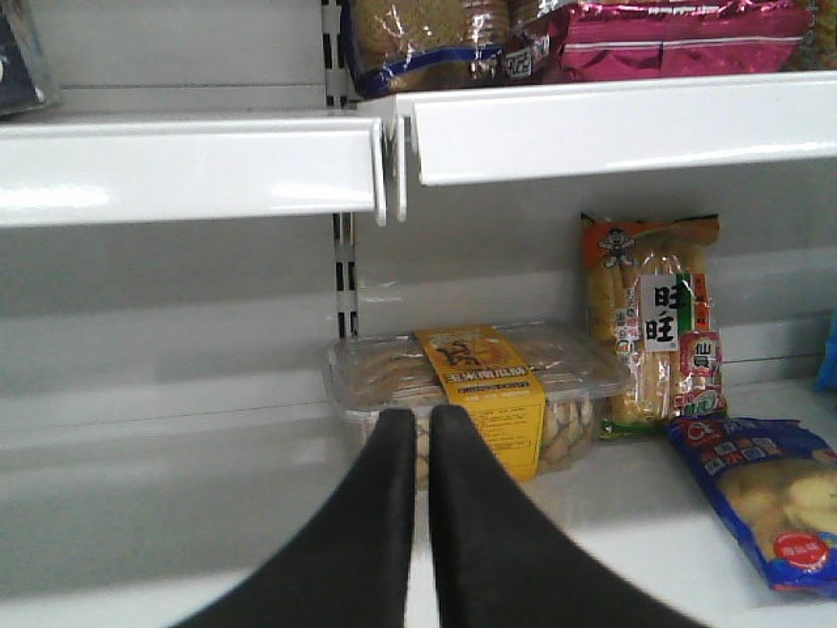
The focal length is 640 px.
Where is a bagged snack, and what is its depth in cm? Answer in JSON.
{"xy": [649, 306], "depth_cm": 58.3}
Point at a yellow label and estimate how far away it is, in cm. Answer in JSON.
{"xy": [487, 378], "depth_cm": 49.5}
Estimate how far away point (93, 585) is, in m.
0.431
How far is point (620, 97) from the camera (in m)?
0.227
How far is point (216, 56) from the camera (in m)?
0.529
